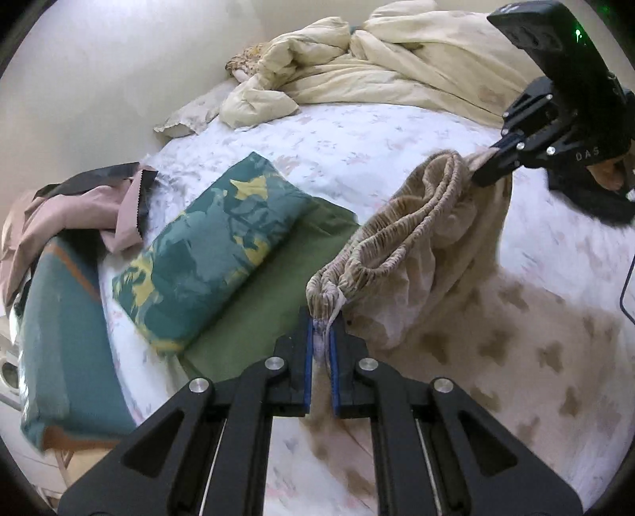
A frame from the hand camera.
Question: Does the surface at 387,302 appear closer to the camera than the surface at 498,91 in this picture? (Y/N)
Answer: Y.

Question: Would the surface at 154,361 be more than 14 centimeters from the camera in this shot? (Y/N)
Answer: Y.

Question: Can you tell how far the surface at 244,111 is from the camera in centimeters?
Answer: 68.2

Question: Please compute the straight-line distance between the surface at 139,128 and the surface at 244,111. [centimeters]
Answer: 71.9

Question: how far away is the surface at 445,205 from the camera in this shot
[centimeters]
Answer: 14.1

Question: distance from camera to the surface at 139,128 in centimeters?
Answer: 87.4

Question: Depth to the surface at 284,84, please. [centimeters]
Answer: 72.9

